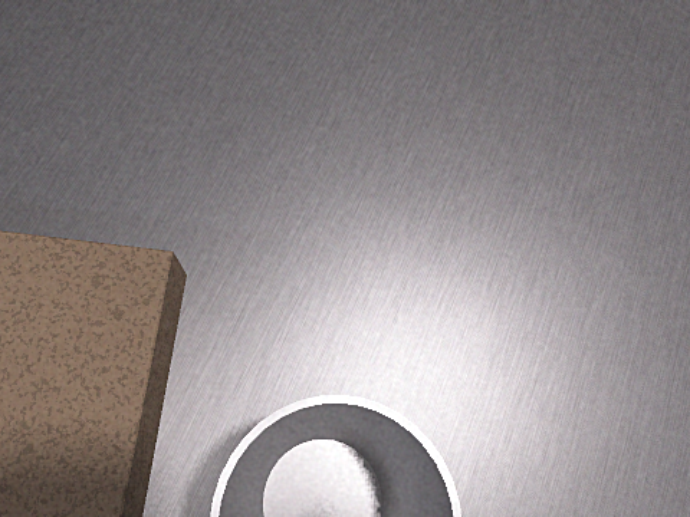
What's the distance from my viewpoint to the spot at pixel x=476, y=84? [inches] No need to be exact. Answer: 14
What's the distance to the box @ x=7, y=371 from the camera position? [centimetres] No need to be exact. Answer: 24
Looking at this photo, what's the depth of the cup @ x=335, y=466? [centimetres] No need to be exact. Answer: 28
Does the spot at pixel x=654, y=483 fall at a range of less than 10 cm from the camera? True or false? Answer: False.
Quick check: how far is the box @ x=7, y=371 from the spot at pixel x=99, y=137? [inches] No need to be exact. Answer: 6
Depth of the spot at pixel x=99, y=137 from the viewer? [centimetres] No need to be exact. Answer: 33
